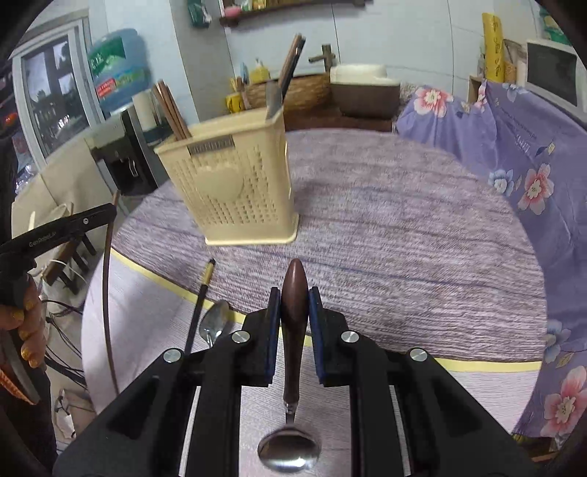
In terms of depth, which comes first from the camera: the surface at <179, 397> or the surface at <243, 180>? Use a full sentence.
Checking the surface at <179, 397> against the surface at <243, 180>, the one with less depth is the surface at <179, 397>.
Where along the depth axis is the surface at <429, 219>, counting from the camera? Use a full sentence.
From the lens, the surface at <429, 219> is about 273 millimeters away.
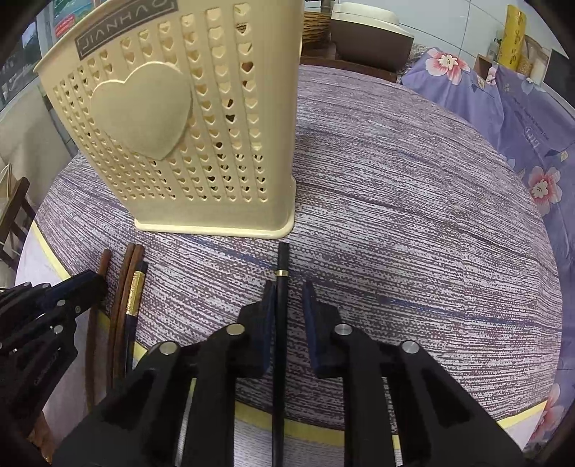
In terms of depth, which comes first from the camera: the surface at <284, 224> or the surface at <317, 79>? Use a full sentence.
Checking the surface at <284, 224> against the surface at <317, 79>, the one with less depth is the surface at <284, 224>.
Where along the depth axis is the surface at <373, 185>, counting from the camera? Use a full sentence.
From the lens, the surface at <373, 185> is about 177 millimeters away.
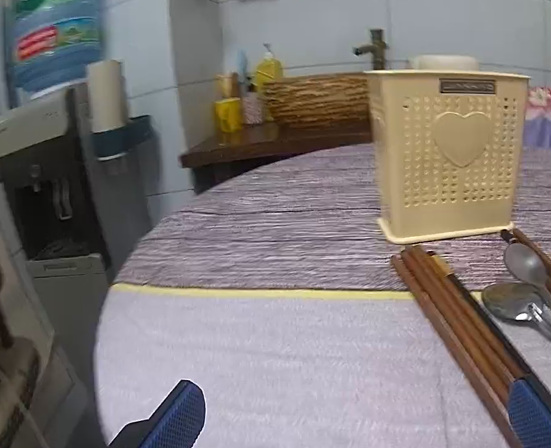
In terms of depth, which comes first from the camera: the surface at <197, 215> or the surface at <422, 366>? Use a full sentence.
Checking the surface at <197, 215> against the surface at <422, 366>, the one with less depth is the surface at <422, 366>.
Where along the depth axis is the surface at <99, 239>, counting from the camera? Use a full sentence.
From the lens, the surface at <99, 239> is about 891 millimeters away.
